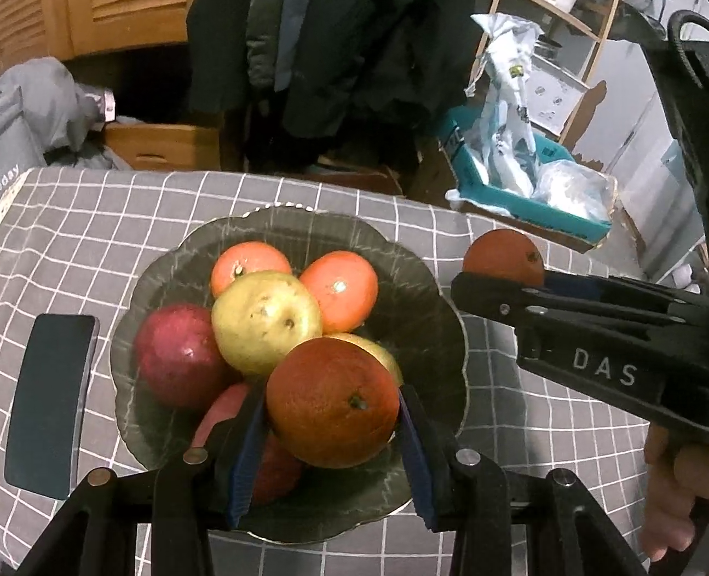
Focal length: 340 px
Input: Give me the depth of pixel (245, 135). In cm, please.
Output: 73.8 cm
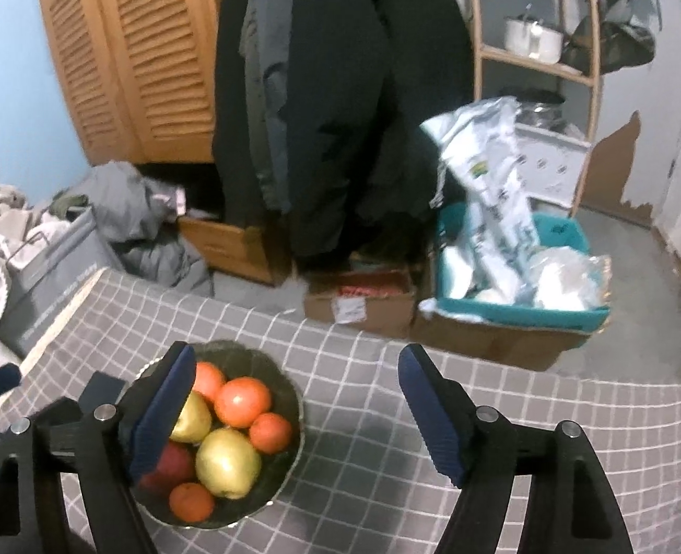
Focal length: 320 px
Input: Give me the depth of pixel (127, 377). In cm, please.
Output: 39.4 cm
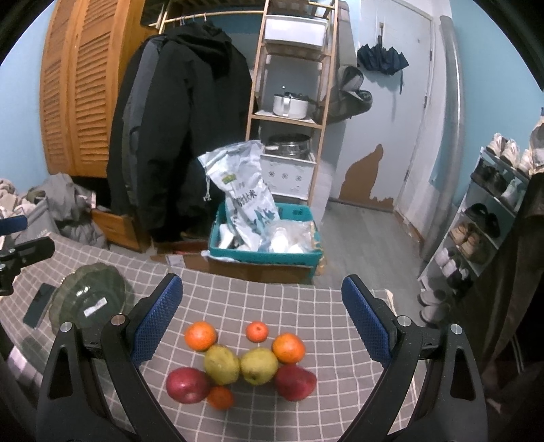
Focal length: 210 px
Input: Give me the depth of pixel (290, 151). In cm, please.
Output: 87.9 cm
